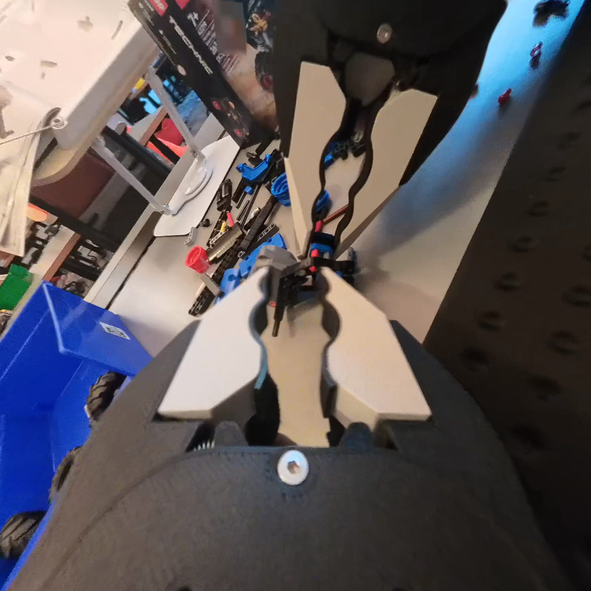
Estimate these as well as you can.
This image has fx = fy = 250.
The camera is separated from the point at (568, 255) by 11.1 cm.
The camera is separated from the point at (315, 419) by 16.3 cm.
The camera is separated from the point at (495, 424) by 10.2 cm.
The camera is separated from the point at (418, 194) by 19.1 cm.
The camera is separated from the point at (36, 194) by 101.7 cm.
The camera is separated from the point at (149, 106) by 384.5 cm.
